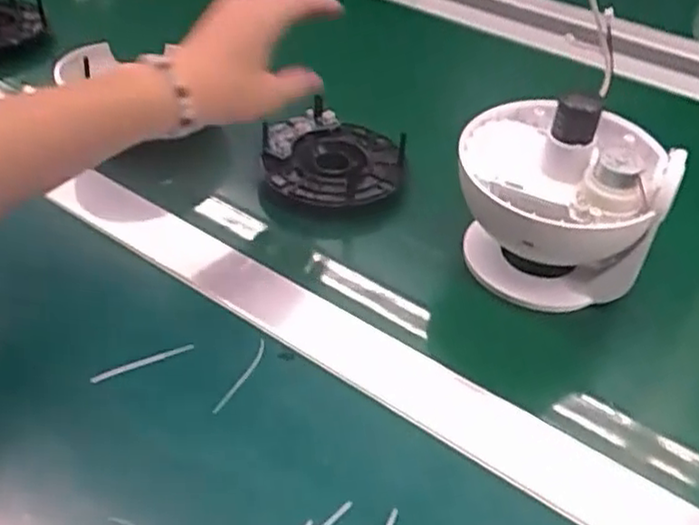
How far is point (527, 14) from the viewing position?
90.2 cm

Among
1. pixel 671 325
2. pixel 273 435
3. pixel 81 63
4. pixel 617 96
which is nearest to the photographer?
pixel 273 435

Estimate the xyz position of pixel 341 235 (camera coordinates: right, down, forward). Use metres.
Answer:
(-0.005, -0.017, 0.463)

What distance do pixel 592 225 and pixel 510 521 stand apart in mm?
156

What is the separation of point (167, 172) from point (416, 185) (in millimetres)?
176

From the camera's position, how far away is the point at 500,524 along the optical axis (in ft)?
1.029

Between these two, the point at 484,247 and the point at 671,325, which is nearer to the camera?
the point at 484,247

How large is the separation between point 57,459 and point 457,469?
22.4 centimetres

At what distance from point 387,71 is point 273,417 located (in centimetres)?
50.7

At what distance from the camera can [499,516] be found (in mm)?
316

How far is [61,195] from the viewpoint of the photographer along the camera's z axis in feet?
1.472

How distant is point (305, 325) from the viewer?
1.362 ft

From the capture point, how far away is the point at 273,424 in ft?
1.125

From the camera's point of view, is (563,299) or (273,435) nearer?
(273,435)

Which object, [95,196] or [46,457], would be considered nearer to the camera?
[46,457]

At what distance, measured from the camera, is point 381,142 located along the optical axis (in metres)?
0.527

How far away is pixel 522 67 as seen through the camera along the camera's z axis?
0.793 metres

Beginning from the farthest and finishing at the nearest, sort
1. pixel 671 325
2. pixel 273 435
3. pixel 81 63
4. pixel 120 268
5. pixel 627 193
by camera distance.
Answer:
pixel 671 325 → pixel 81 63 → pixel 120 268 → pixel 627 193 → pixel 273 435

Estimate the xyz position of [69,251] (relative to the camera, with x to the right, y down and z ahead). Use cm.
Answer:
(-16.6, -0.7, 42.5)

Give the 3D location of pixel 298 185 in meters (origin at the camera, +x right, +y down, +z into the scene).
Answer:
(-0.034, -0.051, 0.476)

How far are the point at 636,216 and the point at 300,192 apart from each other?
8.23 inches

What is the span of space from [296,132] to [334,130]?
1.12 inches

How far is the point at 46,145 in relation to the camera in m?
0.374
